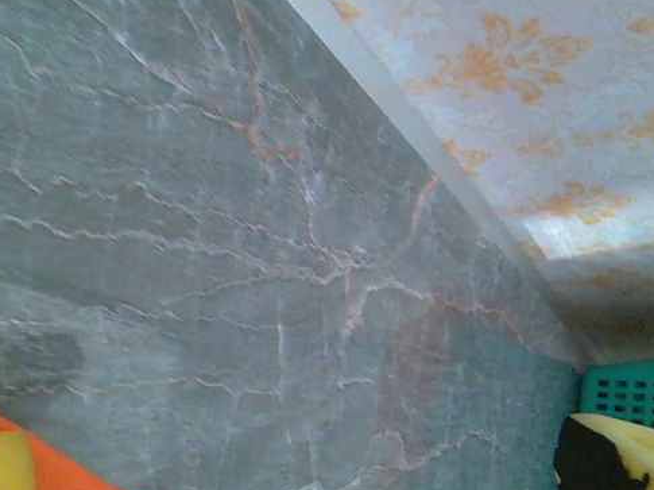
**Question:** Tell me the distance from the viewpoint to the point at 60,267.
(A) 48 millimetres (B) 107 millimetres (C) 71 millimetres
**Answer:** (B) 107 millimetres

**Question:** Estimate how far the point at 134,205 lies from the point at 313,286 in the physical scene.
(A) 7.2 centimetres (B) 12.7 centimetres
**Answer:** (A) 7.2 centimetres

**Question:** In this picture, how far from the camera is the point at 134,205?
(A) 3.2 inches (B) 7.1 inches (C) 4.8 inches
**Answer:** (C) 4.8 inches

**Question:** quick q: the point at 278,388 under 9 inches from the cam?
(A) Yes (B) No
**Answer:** (A) Yes

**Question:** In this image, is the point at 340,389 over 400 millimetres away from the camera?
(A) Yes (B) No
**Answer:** (B) No

